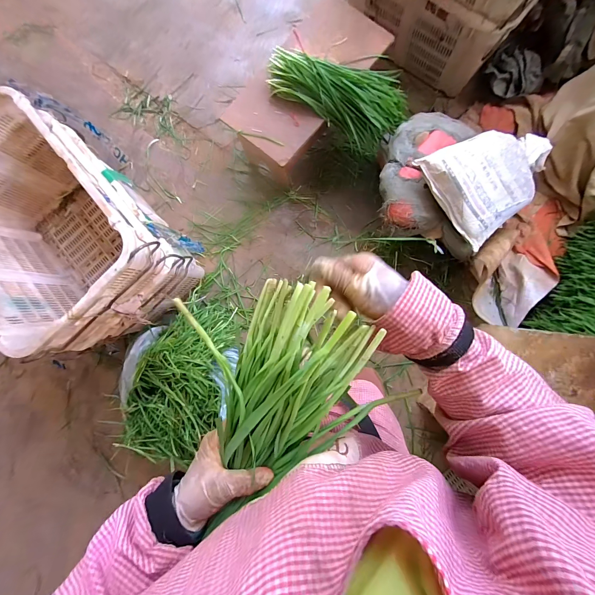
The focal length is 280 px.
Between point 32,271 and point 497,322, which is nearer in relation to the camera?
point 32,271

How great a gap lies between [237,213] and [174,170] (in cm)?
36.0

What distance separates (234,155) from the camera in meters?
1.29

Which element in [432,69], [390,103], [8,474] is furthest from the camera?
[8,474]

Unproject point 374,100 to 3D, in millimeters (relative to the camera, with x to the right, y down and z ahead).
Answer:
(252, -641, 922)

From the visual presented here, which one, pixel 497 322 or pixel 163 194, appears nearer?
pixel 497 322

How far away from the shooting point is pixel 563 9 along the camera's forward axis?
38.23 inches

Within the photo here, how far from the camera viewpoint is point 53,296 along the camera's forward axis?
3.228ft

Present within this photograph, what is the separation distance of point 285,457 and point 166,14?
1.93 meters

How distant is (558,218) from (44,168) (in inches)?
77.04

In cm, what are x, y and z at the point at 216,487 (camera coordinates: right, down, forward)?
(-7.8, 18.3, 27.3)

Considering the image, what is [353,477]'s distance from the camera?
237 mm

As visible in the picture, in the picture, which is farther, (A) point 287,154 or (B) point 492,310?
(B) point 492,310

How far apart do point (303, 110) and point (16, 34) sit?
5.496 feet

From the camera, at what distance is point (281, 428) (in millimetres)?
275

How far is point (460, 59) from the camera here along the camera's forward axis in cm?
101.2

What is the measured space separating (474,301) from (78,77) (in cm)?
205.2

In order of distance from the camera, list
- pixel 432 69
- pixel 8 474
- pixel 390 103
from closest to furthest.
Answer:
pixel 390 103 → pixel 432 69 → pixel 8 474

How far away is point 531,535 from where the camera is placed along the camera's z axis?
0.17 metres

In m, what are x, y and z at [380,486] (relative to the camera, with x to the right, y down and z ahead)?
(0.070, 0.161, 0.240)

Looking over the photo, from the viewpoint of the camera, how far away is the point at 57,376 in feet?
4.13

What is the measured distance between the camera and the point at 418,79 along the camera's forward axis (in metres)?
1.19

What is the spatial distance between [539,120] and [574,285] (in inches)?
25.27
